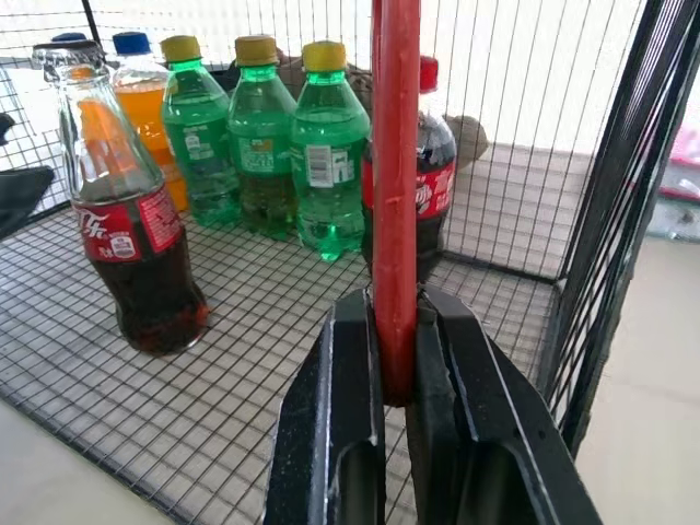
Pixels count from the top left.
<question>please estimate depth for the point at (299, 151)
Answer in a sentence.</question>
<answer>Judging by eye, the point at (299, 151) is 32.8 cm from the camera.</answer>
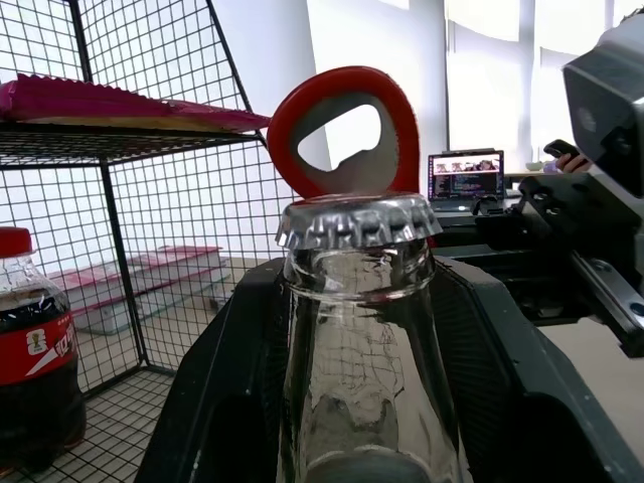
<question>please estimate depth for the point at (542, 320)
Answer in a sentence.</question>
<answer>Judging by eye, the point at (542, 320) is 13.9 cm from the camera.</answer>
